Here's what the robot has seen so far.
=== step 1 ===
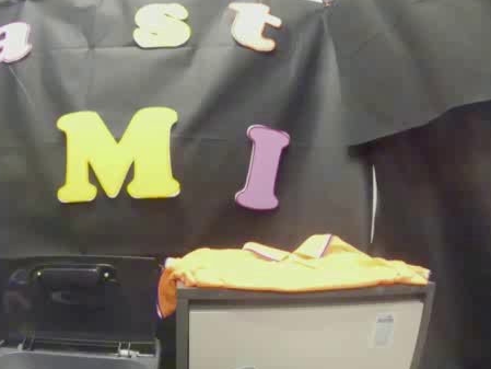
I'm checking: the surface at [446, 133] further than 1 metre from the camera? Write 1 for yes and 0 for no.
0
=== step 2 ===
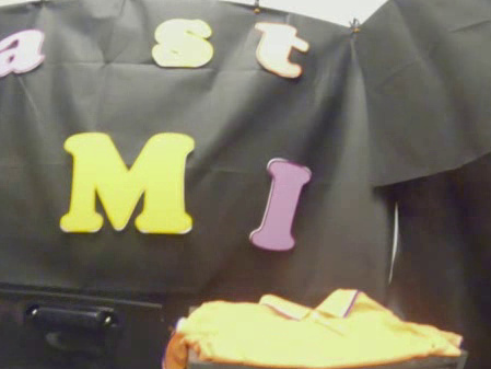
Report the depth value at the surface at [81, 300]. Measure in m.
Roughly 0.577 metres
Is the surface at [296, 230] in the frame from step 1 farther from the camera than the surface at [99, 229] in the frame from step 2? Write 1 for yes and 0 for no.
1
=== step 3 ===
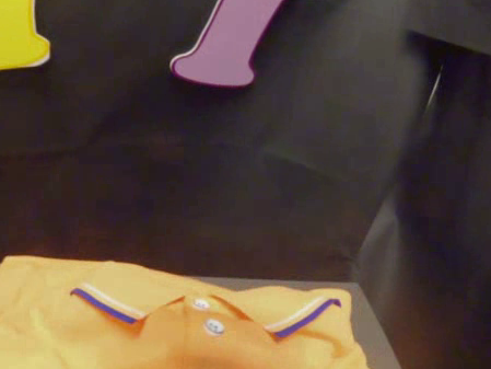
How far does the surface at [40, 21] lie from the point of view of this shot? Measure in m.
Roughly 0.372 metres
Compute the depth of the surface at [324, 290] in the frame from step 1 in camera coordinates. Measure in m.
Roughly 0.433 metres
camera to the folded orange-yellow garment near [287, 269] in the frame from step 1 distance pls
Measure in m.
Roughly 0.503 metres
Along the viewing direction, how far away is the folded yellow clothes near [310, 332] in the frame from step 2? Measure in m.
Roughly 0.434 metres
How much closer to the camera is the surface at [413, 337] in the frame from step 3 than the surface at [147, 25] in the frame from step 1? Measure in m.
0.515 metres
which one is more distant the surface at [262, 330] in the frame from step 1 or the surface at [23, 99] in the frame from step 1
The surface at [23, 99] in the frame from step 1
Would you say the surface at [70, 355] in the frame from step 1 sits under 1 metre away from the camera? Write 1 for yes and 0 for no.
1
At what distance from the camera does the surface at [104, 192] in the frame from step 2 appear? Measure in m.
Roughly 0.885 metres
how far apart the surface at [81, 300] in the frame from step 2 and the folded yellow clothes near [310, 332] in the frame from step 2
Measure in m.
Roughly 0.428 metres
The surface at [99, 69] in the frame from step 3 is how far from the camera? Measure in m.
Roughly 0.446 metres
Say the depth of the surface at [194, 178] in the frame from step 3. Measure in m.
Roughly 0.589 metres
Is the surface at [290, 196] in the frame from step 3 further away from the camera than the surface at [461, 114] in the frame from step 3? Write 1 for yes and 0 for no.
1
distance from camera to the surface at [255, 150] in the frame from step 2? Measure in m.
Roughly 1.002 metres
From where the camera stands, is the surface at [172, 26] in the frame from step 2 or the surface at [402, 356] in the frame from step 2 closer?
The surface at [402, 356] in the frame from step 2
